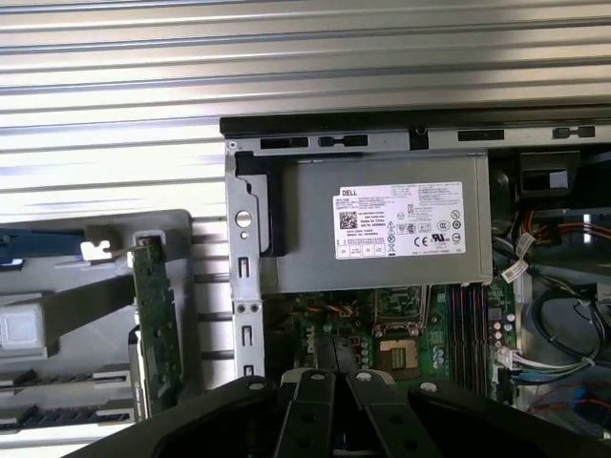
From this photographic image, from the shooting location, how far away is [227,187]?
0.206 metres

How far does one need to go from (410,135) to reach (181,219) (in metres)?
0.246

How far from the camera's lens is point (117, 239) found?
0.369m

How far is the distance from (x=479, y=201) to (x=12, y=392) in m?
0.435

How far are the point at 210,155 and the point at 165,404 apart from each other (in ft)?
0.766

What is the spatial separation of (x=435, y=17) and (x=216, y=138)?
0.248 m

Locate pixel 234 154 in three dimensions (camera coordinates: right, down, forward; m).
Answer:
(-0.040, -0.044, 0.210)

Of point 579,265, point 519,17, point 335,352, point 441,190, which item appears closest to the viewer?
point 335,352

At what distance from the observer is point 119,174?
375mm

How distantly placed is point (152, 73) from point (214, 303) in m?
0.237

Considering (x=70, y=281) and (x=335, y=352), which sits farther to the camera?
(x=70, y=281)

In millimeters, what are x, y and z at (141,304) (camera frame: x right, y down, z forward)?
(-131, 57, 299)

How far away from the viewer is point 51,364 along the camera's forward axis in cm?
37.2

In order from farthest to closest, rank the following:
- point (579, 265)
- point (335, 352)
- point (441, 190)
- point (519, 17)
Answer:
1. point (519, 17)
2. point (579, 265)
3. point (441, 190)
4. point (335, 352)

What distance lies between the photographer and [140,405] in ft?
0.991

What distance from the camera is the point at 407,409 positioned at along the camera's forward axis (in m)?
0.093

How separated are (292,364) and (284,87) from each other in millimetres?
269

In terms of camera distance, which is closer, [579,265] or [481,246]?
[481,246]

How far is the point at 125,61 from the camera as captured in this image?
372mm

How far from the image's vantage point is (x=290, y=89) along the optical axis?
1.221 feet

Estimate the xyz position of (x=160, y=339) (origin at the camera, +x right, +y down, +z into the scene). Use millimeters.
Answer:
(-127, 92, 327)

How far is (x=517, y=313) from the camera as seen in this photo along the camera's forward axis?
37.8 cm

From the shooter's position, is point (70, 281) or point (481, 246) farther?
point (70, 281)
